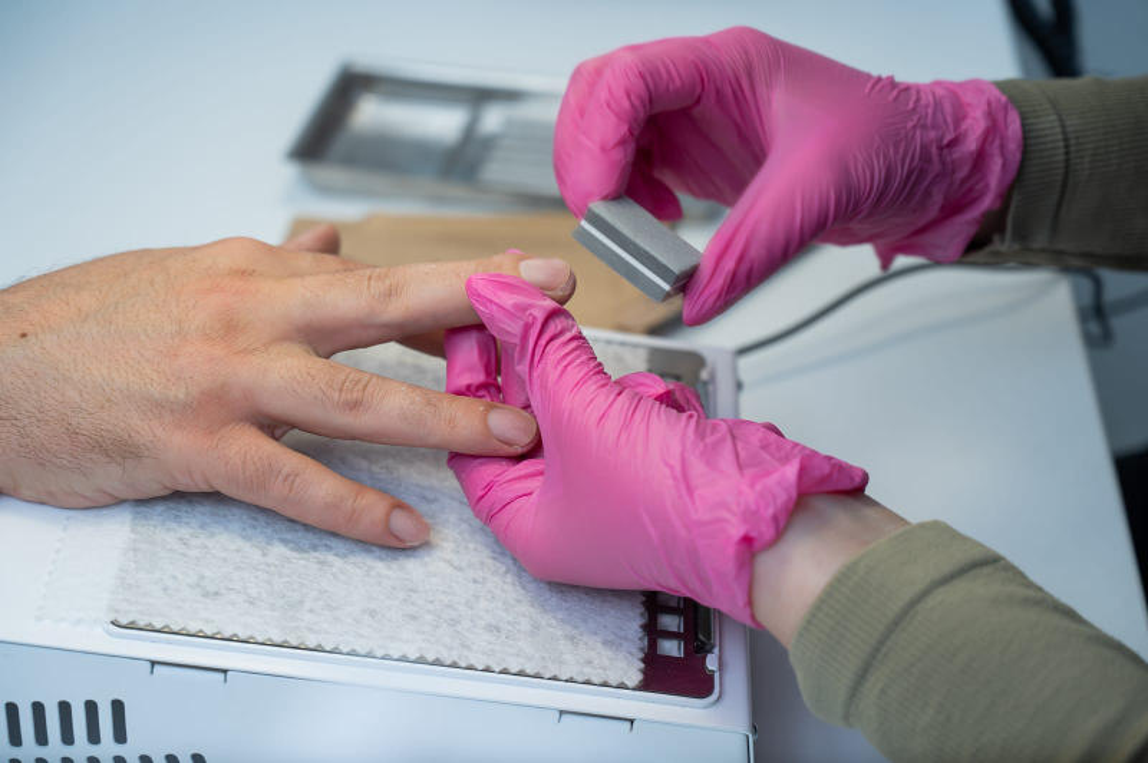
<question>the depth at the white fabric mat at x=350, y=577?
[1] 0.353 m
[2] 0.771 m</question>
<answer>1</answer>
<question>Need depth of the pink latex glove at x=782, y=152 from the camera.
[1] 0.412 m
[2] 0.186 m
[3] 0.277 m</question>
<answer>1</answer>
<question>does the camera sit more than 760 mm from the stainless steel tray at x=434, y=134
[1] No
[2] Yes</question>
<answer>1</answer>
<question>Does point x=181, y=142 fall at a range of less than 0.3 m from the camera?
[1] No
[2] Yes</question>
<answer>1</answer>
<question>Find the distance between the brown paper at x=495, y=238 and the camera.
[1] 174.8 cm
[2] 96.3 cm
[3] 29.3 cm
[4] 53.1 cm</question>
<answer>4</answer>
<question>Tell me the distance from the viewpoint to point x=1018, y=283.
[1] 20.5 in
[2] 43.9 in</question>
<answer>1</answer>
